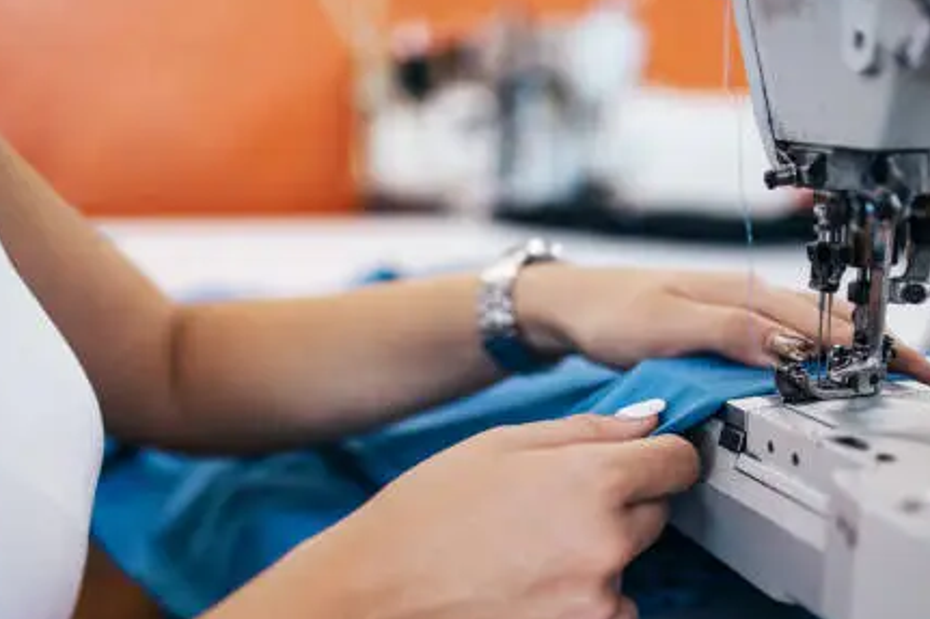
depth of the presser foot - 65.8 cm
the presser foot actual length - 4.1 cm
est. distance the silver wristwatch near (505, 309) to the presser foot near (836, 376) - 21.1 cm
